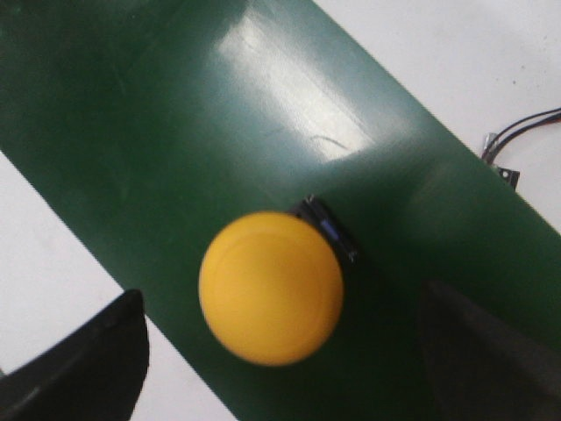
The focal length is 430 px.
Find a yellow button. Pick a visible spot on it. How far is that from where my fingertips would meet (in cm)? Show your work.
Where the fingertips would meet: at (289, 318), depth ≈ 11.7 cm
Yellow button: at (272, 278), depth ≈ 11.9 cm
Ahead = object depth - fingertip depth = 11.9 - 11.7 = 0.2 cm
Right of the fingertips ≈ -0.5 cm
Down from the fingertips ≈ -1.0 cm
Distance = √(ahead² + right² + down²) = √(0.2² + (-0.5)² + (-1.0)²) = 1.1 cm
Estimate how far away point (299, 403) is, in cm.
18.6
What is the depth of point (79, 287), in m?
0.282
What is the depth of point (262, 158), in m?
0.187
